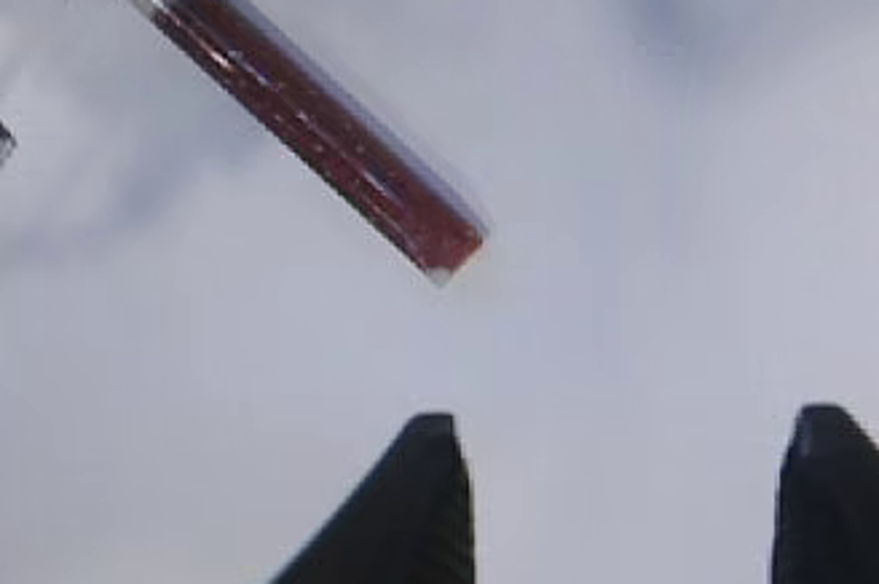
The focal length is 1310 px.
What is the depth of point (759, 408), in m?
0.29
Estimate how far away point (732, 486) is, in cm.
29.5
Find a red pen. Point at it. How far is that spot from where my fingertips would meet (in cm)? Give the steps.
Where the fingertips would meet: at (615, 448), depth ≈ 12.1 cm
Red pen: at (183, 1), depth ≈ 29.4 cm
Forward = object depth − fingertip depth = 29.4 − 12.1 = 17.3 cm
Right of the fingertips ≈ -9.8 cm
Down from the fingertips ≈ -6.4 cm
Distance = √(forward² + right² + down²) = √(17.3² + (-9.8)² + (-6.4)²) = 20.9 cm
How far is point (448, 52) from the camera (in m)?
0.29
